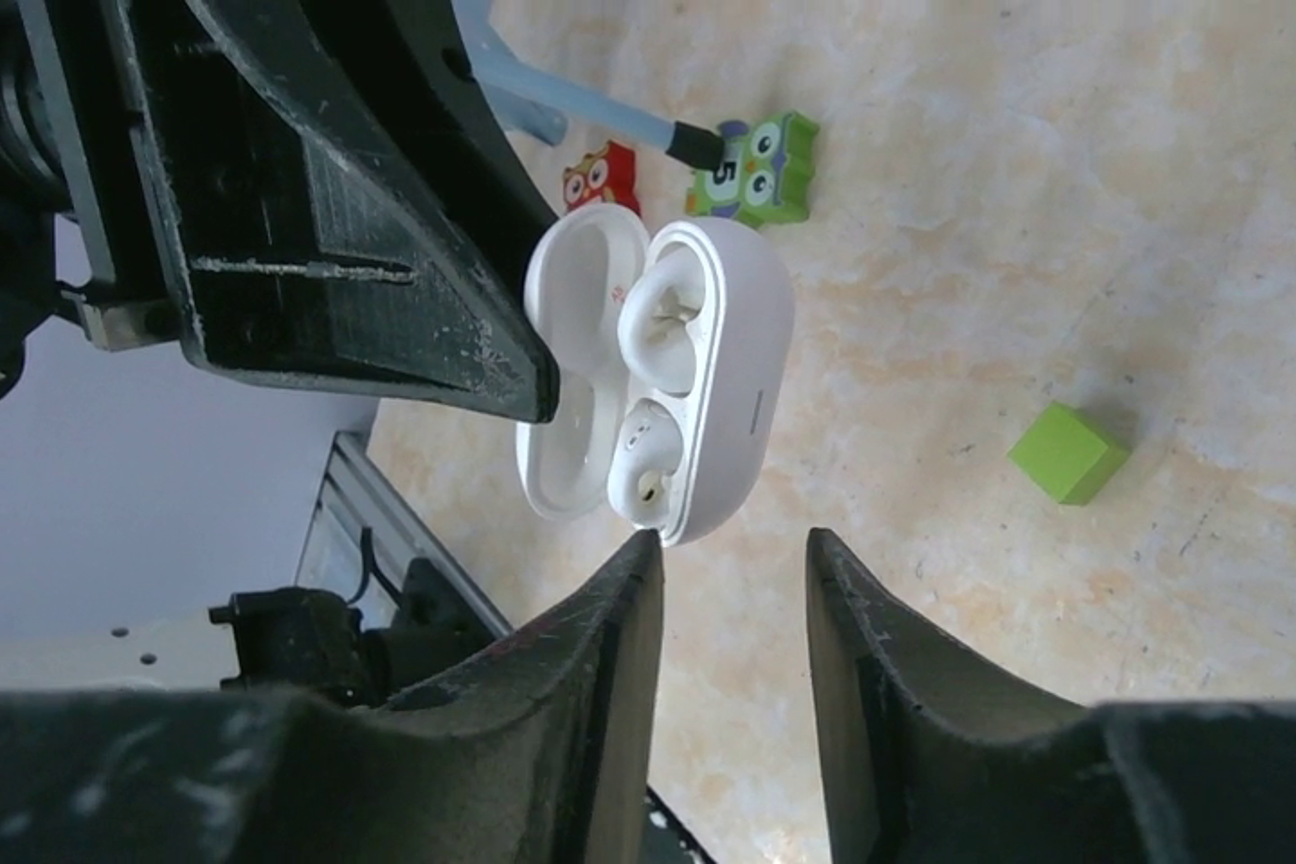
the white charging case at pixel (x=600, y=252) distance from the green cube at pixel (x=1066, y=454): 7.1 inches
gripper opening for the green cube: 1.2 inches
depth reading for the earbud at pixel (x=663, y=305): 5.4 inches
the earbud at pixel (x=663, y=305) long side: 0.9 inches
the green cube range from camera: 10.1 inches
